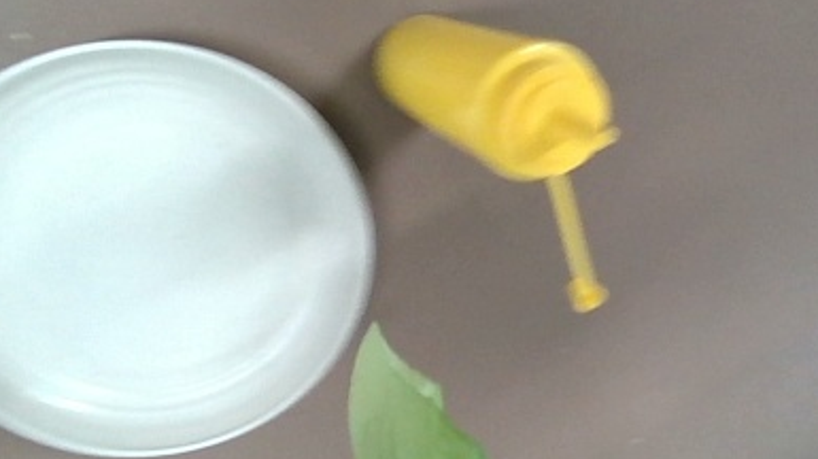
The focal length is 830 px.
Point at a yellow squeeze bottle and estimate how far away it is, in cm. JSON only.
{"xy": [523, 100], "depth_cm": 26.4}
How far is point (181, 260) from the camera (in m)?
0.391
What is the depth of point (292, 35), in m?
0.375
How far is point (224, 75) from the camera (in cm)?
35.3
